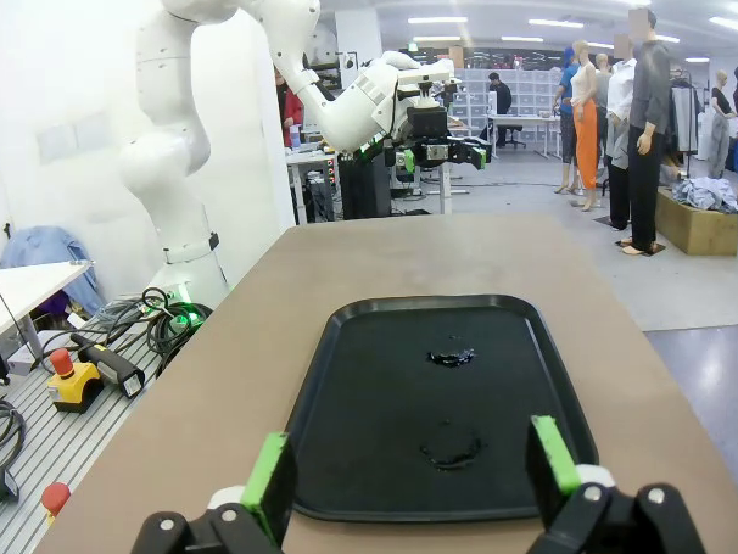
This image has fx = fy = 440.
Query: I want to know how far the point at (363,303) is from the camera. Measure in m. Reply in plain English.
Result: Looking through the camera, the point at (363,303) is about 0.57 meters away.
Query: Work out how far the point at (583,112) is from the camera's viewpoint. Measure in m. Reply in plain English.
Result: The distance between the lens and the point at (583,112) is 3.42 meters.
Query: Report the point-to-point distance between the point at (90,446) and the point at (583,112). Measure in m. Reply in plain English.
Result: Straight-line distance, the point at (90,446) to the point at (583,112): 4.12 meters.
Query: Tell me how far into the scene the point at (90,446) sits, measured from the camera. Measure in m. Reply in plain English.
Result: The depth at the point at (90,446) is 0.52 meters.
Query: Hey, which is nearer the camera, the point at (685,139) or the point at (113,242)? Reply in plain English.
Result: Of the point at (113,242) and the point at (685,139), the one nearer the lens is the point at (113,242).
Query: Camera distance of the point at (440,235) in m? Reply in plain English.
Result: The point at (440,235) appears at a camera distance of 0.84 meters.
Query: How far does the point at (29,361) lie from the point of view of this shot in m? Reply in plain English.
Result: The point at (29,361) has a depth from the camera of 1.21 meters.
